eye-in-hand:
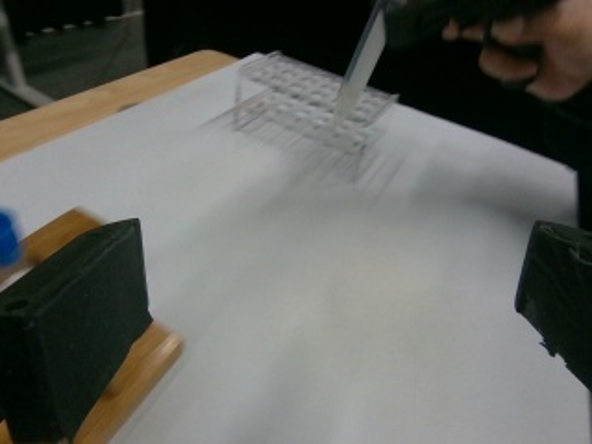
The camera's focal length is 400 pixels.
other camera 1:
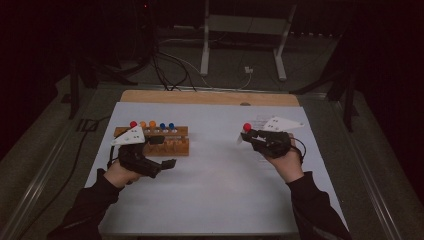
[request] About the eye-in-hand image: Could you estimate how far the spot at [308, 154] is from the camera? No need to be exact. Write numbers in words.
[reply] Forty-five centimetres.
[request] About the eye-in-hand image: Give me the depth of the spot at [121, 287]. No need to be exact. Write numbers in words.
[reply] Eight centimetres.
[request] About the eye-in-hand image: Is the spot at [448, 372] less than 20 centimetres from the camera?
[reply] No.
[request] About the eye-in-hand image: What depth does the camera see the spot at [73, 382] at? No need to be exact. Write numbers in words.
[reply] Six centimetres.
